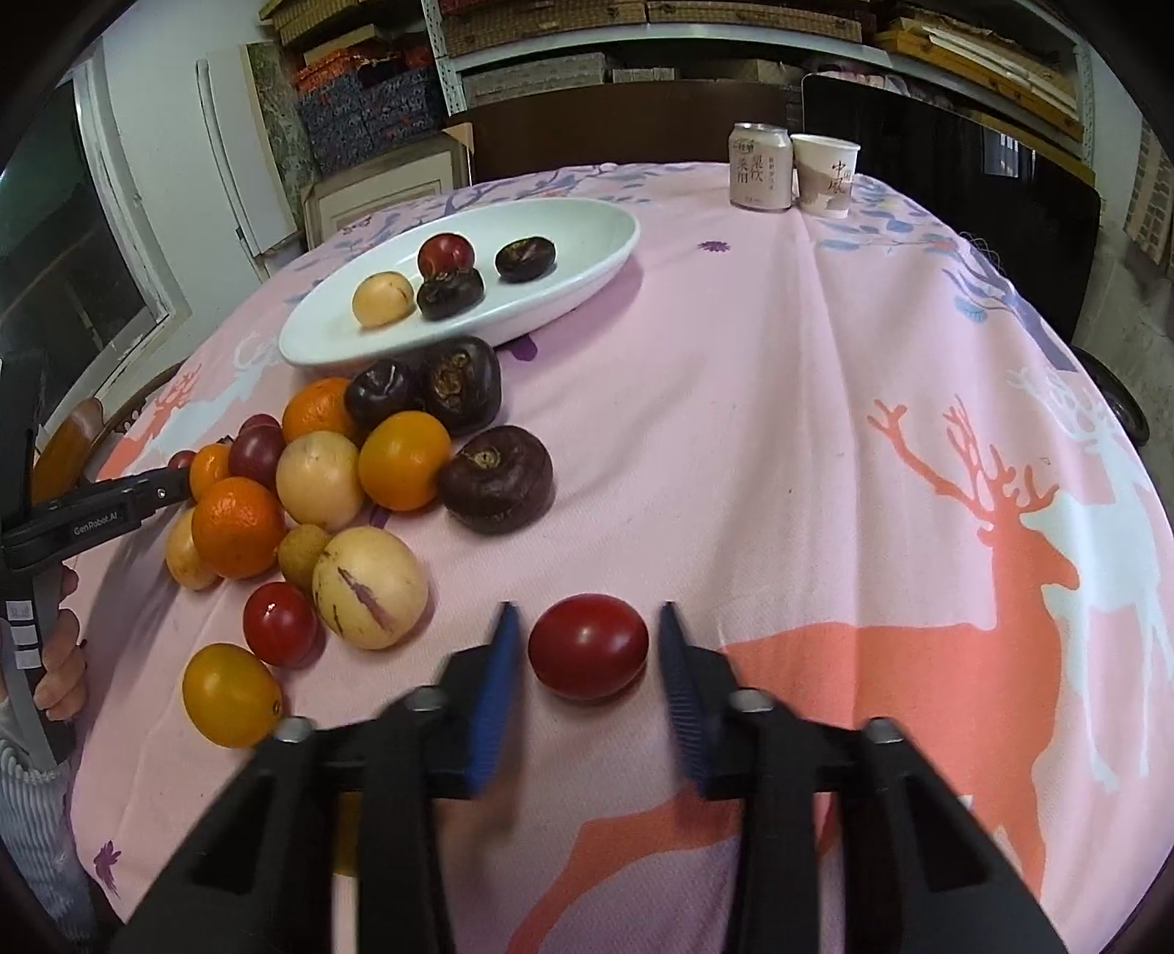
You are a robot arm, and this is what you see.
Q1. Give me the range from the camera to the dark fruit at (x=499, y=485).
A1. Depth: 150 millimetres.

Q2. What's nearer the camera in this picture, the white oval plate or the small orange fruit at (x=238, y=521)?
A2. Closer: the small orange fruit

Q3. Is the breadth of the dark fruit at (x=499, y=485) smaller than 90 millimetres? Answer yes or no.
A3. yes

